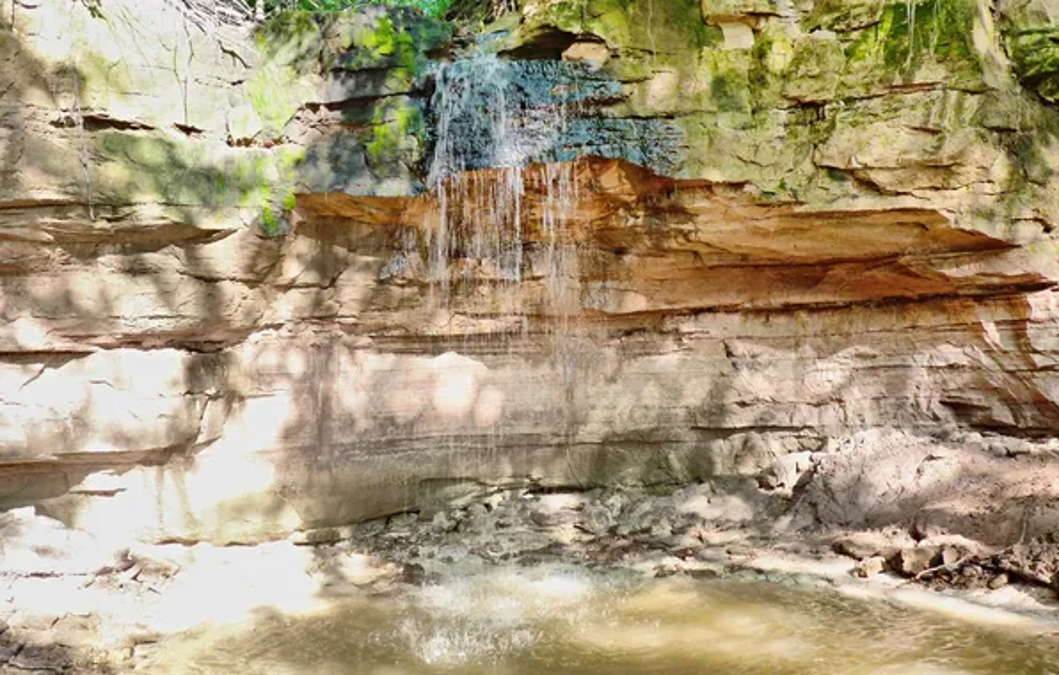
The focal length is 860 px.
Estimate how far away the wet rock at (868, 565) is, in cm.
542.2
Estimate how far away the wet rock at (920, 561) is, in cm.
532.4
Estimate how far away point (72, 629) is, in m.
4.812
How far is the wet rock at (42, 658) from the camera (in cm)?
450.0
